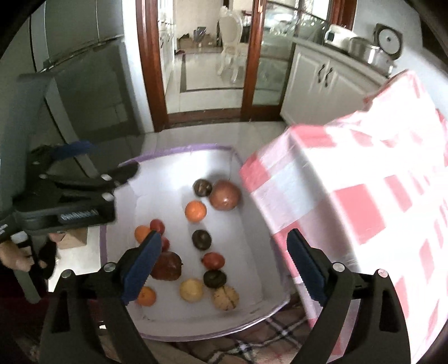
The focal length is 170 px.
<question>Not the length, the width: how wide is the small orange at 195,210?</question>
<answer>0.048m</answer>
